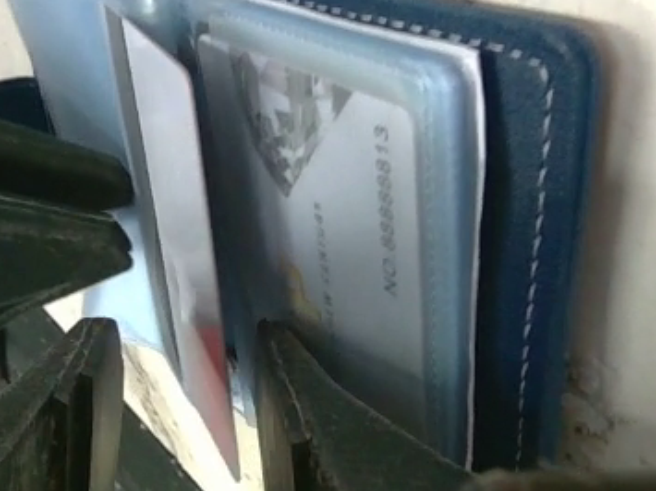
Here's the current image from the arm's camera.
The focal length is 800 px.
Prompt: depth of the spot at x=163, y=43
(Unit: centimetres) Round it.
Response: 14 centimetres

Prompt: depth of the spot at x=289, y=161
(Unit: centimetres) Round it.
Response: 12 centimetres

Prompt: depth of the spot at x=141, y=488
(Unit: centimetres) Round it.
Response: 29 centimetres

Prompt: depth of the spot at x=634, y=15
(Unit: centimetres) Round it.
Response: 8 centimetres

